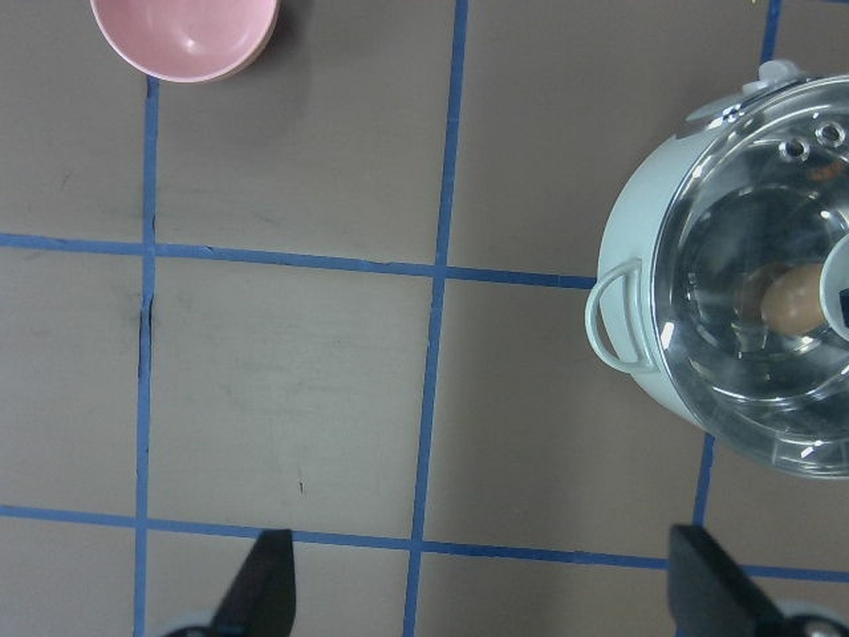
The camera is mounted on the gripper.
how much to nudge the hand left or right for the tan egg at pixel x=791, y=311 right: 24.4 centimetres
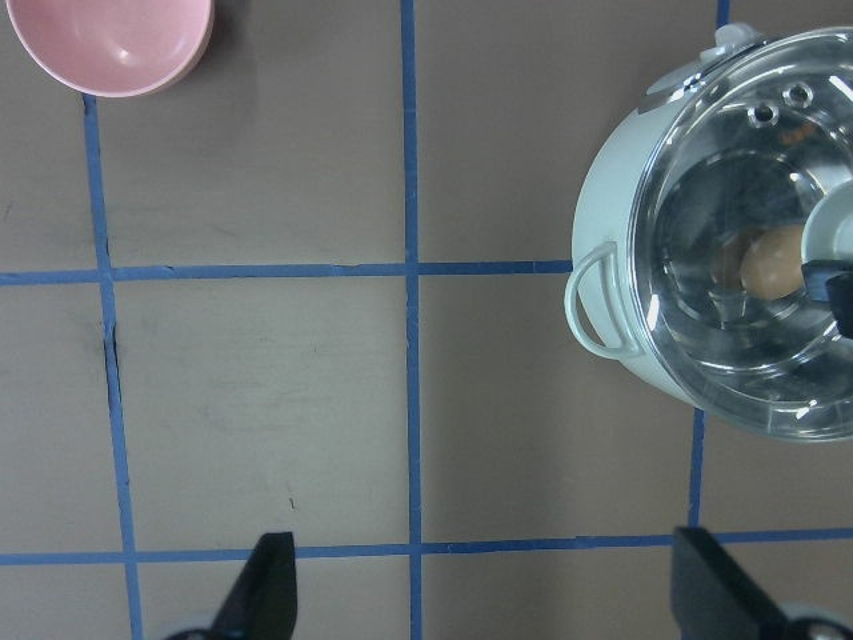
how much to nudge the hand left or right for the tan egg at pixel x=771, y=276 right: 22.3 centimetres
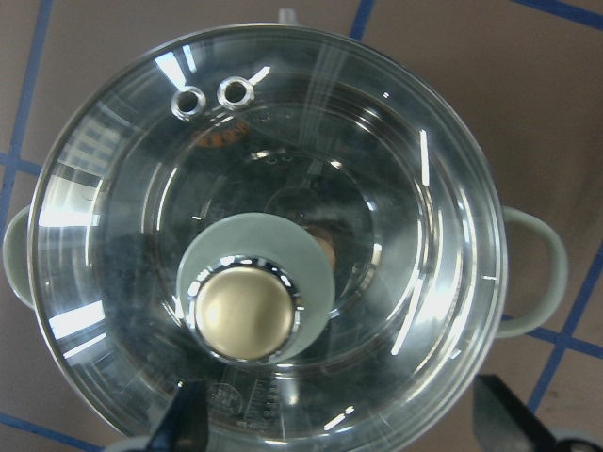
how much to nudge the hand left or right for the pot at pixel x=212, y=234 left: 4.8 centimetres
